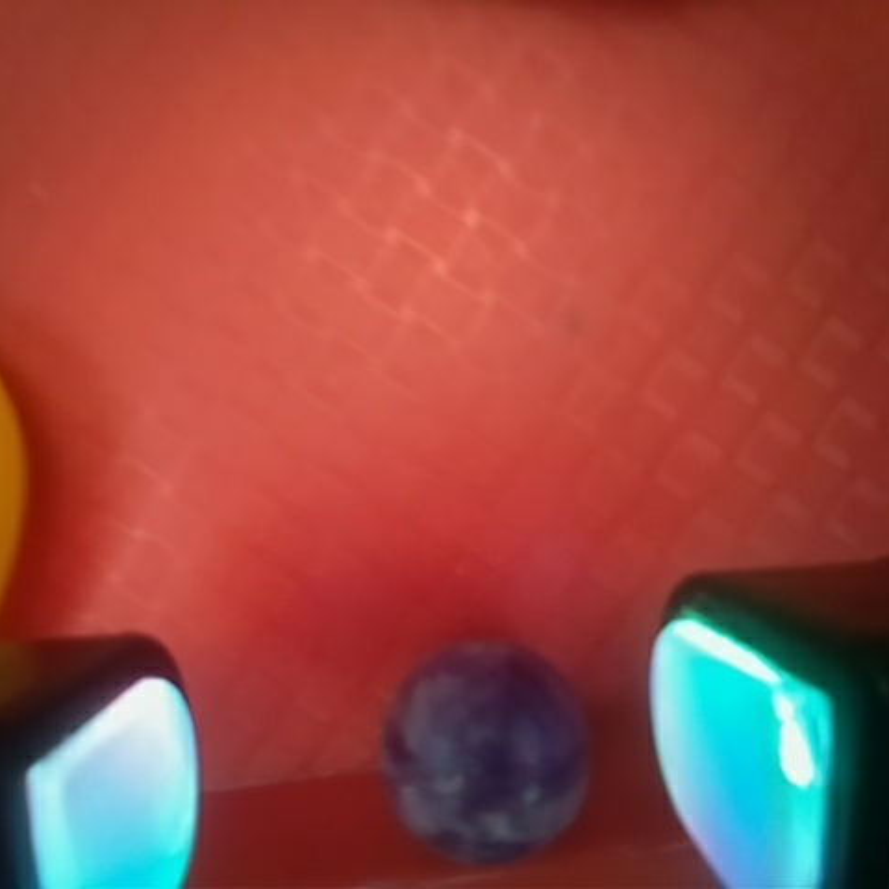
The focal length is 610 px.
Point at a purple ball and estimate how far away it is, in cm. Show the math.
Location: (484, 775)
Opposite edges: (384, 751), (589, 751)
Size in pixels = 589 - 384 = 205 px
Real size ≈ 2.4 cm
Depth = focal length × real size / size in pixels = 610 × 2.4 / 205 = 7.1 cm
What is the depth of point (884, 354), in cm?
8.4
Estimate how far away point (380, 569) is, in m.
0.089
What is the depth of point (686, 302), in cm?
8.6
